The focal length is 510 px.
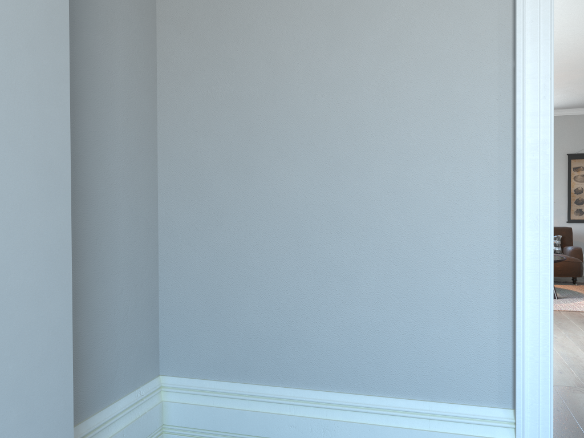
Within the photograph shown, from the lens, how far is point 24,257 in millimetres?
1235

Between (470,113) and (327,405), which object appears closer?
(470,113)

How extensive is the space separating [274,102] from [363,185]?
53 centimetres

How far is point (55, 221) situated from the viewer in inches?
52.5

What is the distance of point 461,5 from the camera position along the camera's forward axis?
197 centimetres

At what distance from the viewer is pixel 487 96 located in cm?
195

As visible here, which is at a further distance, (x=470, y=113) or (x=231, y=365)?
(x=231, y=365)

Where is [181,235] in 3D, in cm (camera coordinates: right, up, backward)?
(-51, -9, -232)

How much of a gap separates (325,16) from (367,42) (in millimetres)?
215

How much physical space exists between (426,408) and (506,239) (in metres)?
0.74

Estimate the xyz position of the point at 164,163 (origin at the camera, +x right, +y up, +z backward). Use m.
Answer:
(-0.59, 0.24, -2.34)

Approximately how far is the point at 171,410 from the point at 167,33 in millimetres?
1718

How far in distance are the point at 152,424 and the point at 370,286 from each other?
1.13 meters

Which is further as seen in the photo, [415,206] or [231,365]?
[231,365]

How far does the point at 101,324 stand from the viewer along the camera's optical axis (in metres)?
1.95

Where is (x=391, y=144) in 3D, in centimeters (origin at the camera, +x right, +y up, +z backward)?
(40, 29, -205)

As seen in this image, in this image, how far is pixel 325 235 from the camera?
2.13 m

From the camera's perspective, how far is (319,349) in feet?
7.04

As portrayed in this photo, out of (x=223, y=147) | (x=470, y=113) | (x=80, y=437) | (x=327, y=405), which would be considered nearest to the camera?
(x=80, y=437)

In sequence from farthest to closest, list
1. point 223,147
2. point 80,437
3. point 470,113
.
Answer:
point 223,147 → point 470,113 → point 80,437

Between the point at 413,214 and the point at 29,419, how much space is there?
1.47 m

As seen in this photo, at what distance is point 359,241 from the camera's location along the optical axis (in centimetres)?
209

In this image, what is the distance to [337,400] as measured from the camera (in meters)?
2.11
